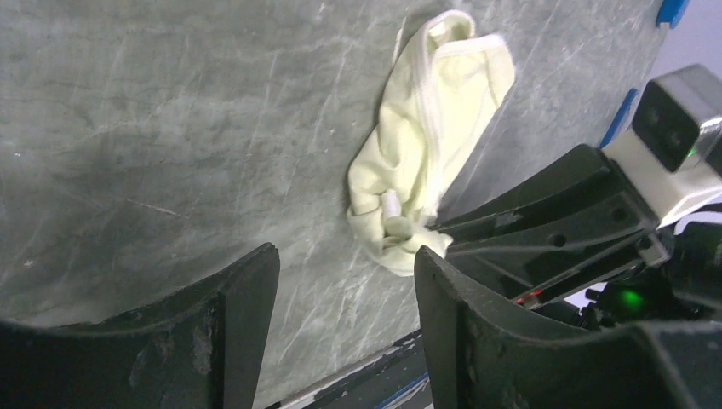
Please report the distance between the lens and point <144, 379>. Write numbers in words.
fifty-seven millimetres
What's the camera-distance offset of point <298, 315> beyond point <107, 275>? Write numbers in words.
seventy-six millimetres
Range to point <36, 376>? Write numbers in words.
forty-two millimetres
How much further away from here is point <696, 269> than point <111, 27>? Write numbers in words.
one hundred thirty-one millimetres
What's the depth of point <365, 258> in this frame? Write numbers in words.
two hundred twenty-four millimetres
